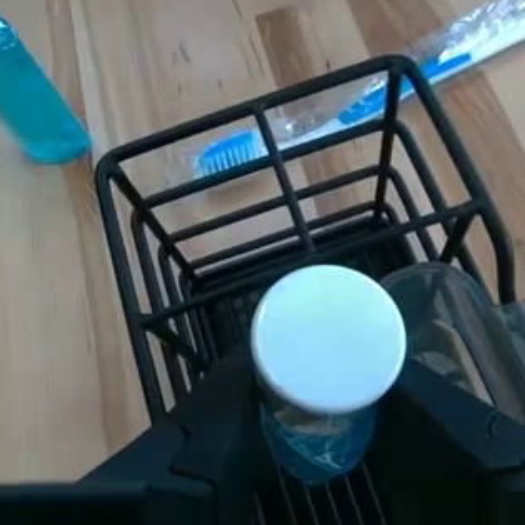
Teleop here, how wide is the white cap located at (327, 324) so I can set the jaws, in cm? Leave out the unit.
2.2
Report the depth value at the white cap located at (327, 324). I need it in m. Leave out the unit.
0.078
